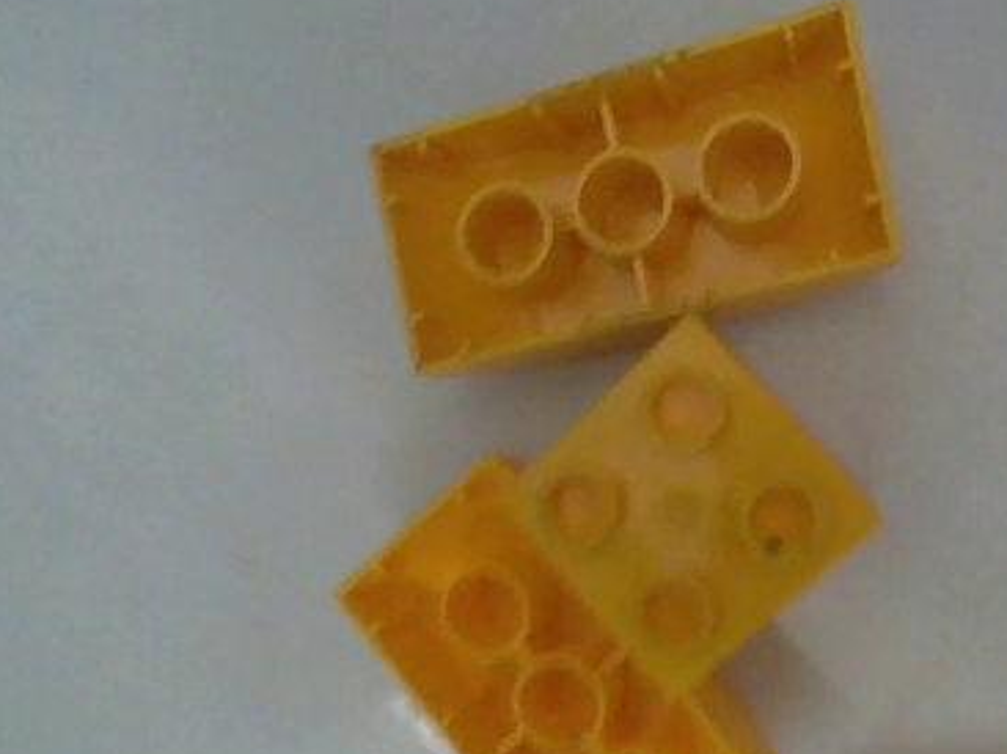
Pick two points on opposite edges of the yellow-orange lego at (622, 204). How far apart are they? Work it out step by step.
True size ≈ 6.2 cm
Endpoints: (400, 272), (874, 129)
Size in pixels = √((874 - 400)² + (272 - 129)²) = 495 px
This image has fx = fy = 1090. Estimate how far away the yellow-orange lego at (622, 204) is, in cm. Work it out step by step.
Distance from the camera = focal length × true size / size in pixels = 1090 × 6.2 / 495 = 13.7 cm
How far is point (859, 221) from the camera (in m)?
0.131
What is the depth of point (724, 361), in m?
0.119
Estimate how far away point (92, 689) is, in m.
0.189
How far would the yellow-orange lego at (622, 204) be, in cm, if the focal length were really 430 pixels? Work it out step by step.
Distance from the camera = focal length × true size / size in pixels = 430 × 6.2 / 495 = 5.4 cm
